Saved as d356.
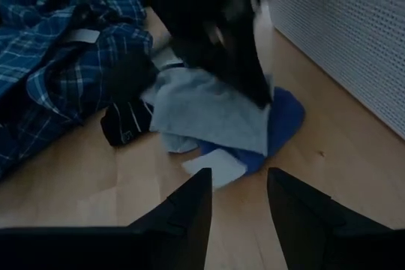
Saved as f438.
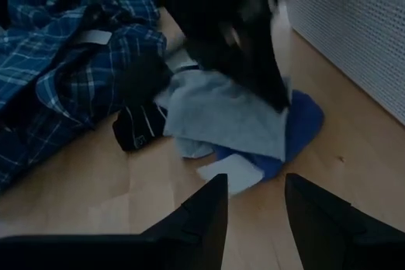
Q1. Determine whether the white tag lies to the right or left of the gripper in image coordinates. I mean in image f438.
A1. left

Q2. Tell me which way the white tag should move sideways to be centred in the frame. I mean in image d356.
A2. right

